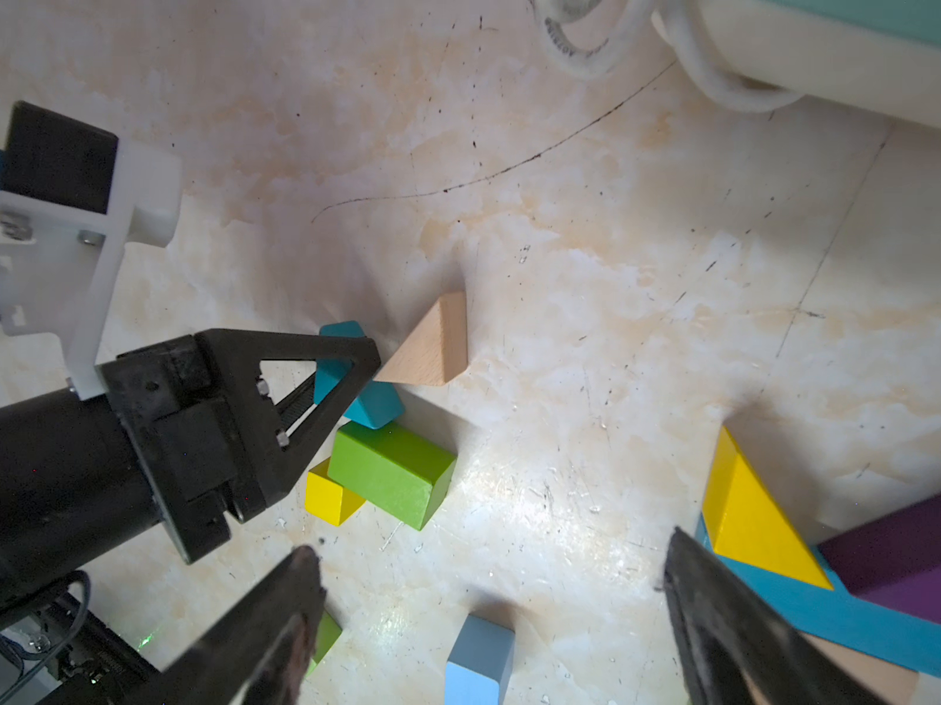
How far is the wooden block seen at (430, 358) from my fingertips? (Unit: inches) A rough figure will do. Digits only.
4

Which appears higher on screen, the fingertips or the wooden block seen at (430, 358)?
the wooden block seen at (430, 358)

